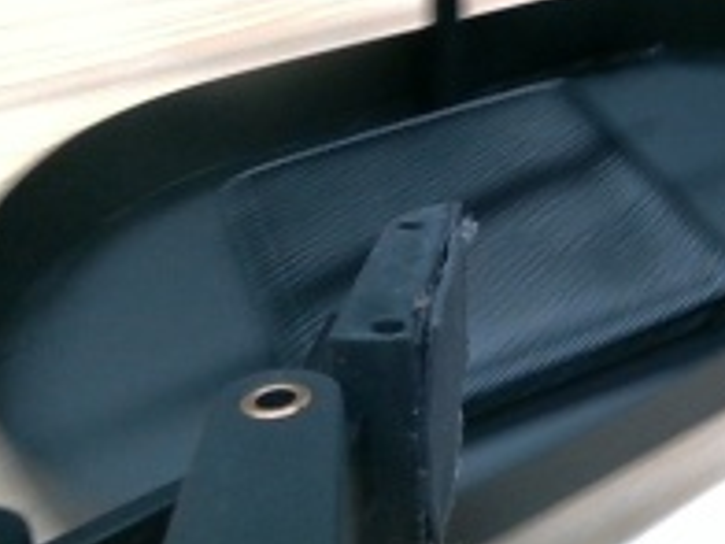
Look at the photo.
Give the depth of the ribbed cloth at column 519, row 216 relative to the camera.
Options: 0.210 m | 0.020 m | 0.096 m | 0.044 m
0.210 m

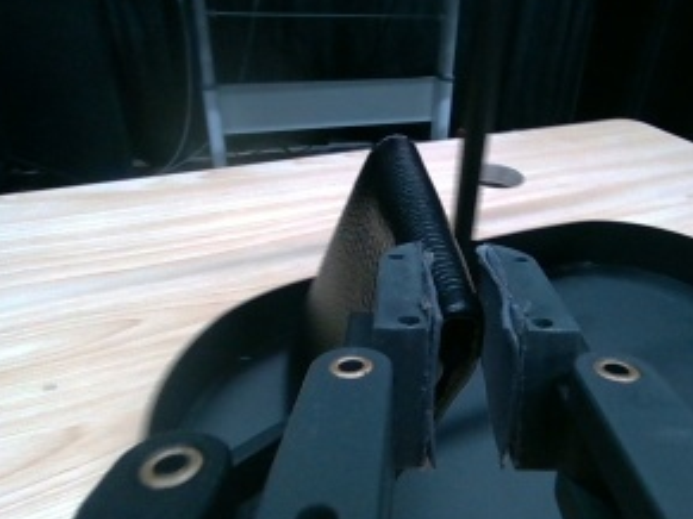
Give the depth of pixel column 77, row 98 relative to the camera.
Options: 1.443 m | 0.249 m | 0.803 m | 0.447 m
1.443 m

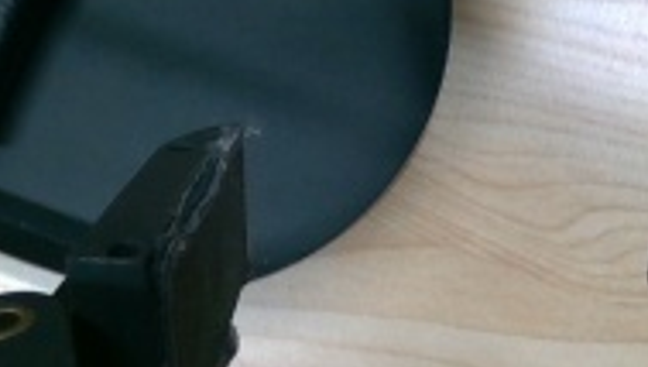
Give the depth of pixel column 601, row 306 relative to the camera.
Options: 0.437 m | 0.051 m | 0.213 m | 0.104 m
0.213 m

